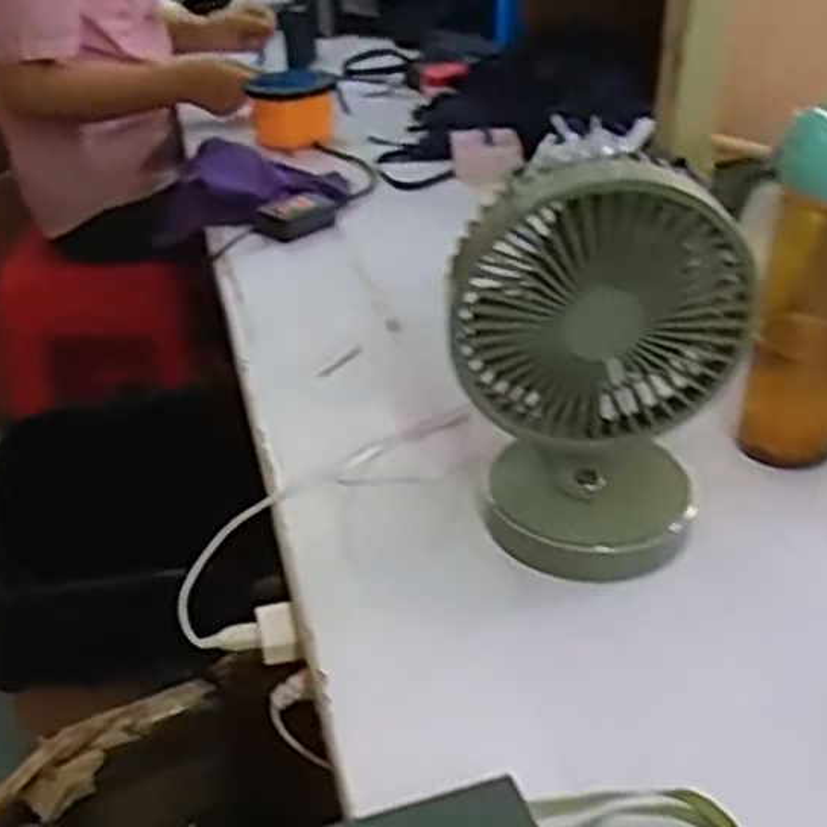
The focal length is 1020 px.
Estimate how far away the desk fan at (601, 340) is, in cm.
58.2
